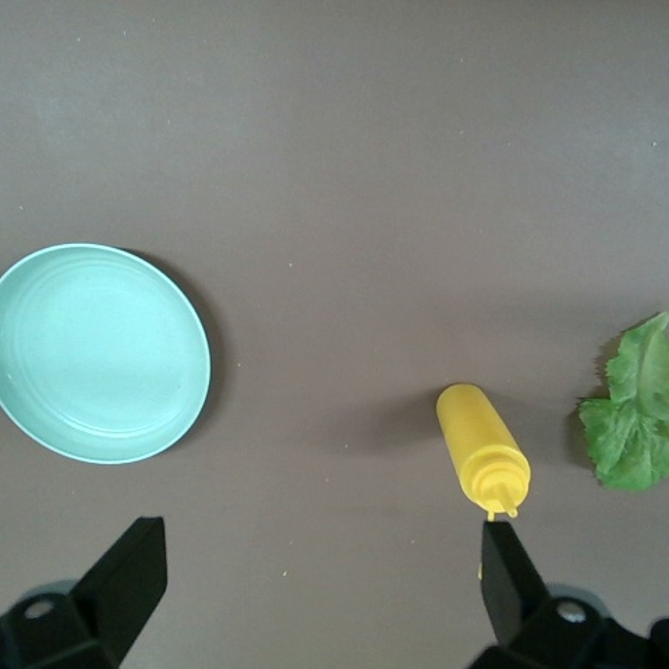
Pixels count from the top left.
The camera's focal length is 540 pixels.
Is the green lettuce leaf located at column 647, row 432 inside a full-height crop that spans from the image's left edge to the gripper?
no

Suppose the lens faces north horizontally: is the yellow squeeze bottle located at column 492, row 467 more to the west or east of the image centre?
east

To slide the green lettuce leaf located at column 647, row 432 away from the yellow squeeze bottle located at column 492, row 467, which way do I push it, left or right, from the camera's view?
right

